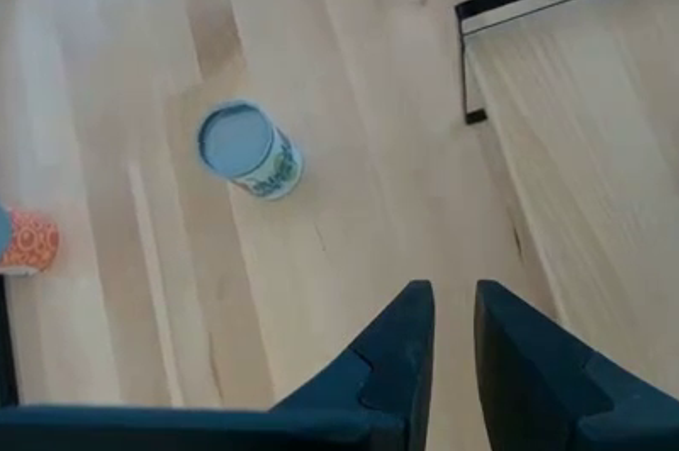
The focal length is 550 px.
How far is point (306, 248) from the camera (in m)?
0.500
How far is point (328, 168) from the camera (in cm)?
51.3
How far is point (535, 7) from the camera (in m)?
0.431
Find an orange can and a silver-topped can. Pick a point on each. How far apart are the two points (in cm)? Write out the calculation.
Orange can: pixel (5, 238), depth ≈ 48.2 cm
Silver-topped can: pixel (250, 153), depth ≈ 44.1 cm
Difference across the image ≈ 23.9 cm
Depth difference = 48.2 - 44.1 = 4.1 cm
Total distance = √(difference across the image² + depth difference²) = √(23.9² + 4.1²) = 24.2 cm
